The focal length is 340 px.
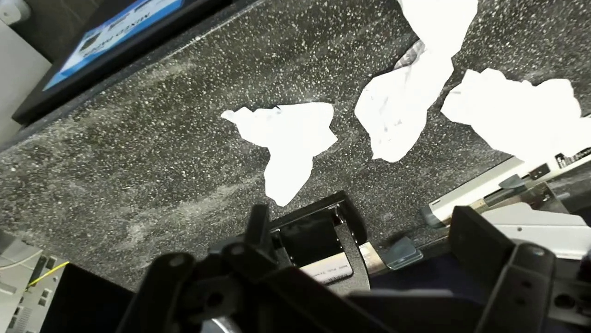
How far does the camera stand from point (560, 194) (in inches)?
24.08

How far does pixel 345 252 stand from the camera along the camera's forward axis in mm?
541

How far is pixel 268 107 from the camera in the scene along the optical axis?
408mm

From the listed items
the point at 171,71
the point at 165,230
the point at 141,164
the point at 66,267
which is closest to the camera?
the point at 171,71

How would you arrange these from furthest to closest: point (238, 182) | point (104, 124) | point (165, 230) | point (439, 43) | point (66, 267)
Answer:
point (66, 267), point (165, 230), point (238, 182), point (104, 124), point (439, 43)

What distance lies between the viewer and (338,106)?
419 millimetres

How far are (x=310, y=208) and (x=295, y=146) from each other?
13.6 centimetres

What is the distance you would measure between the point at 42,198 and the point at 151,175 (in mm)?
157

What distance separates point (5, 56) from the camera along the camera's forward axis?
3.296ft

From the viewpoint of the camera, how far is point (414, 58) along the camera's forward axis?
376 millimetres

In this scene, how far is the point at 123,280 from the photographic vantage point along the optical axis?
64.0 cm

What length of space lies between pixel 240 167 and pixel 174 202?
0.121 m

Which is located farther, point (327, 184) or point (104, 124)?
point (327, 184)

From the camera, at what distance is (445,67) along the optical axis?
0.357 meters

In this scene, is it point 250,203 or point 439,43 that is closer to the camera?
point 439,43

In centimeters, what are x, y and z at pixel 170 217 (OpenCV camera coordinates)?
(-19.8, 7.6, 52.8)

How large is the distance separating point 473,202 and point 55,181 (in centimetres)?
62.4

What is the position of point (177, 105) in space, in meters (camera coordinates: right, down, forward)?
(-0.138, -0.073, 0.391)

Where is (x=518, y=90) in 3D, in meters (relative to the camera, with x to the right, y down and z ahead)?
(0.267, -0.094, 0.409)

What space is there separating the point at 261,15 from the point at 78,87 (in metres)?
0.382

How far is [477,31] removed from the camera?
0.369 m

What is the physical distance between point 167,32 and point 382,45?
0.323 metres

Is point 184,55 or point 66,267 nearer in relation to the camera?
point 184,55
